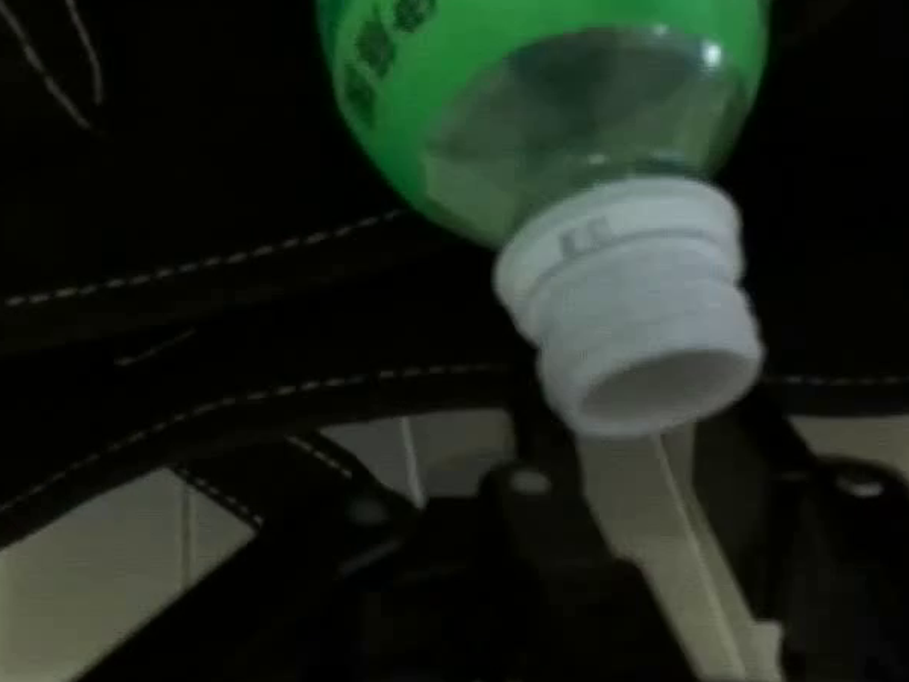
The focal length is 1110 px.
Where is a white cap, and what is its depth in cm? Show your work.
Pixel: (645, 304)
Endpoints: (590, 192), (688, 424)
Span in the image = √((688 - 590)² + (424 - 192)²) = 252 px
Actual span ≈ 3.1 cm
Distance = focal length · actual span / span in the image = 1110 · 3.1 / 252 = 13.7 cm
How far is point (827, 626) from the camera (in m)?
0.116
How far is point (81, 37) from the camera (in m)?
0.206
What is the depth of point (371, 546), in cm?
11.3
